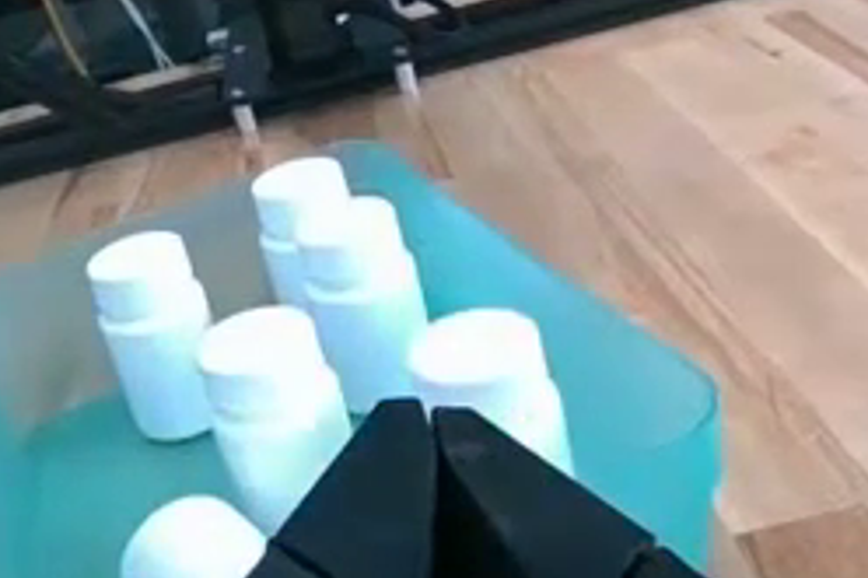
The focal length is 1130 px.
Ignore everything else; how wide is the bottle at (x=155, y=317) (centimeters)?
3.8
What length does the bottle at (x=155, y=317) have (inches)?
3.0
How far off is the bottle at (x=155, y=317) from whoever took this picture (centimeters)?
40.3
